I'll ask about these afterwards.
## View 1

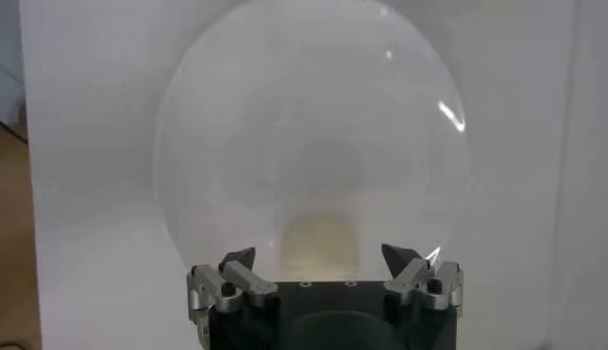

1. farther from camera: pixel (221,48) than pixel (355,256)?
no
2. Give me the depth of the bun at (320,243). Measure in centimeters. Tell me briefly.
I'd estimate 31.9 cm.
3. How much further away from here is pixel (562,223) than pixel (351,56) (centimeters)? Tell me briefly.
Just about 12.0 cm.
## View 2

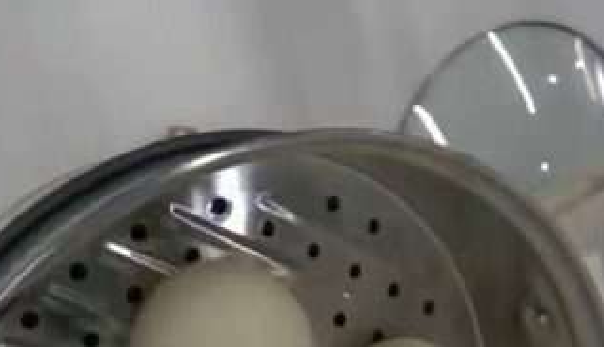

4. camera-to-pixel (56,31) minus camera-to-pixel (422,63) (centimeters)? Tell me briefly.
Around -13.4 cm, I think.
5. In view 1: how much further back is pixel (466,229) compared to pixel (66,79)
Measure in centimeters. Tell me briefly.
That's about 13.4 cm.
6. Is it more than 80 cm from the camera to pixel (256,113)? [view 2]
no
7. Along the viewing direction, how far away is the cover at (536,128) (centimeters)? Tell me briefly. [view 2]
The depth is 56.1 cm.
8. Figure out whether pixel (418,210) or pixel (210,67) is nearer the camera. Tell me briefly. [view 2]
Pixel (418,210) is closest.
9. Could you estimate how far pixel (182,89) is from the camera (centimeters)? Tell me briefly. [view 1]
Roughly 25.2 cm from the viewpoint.
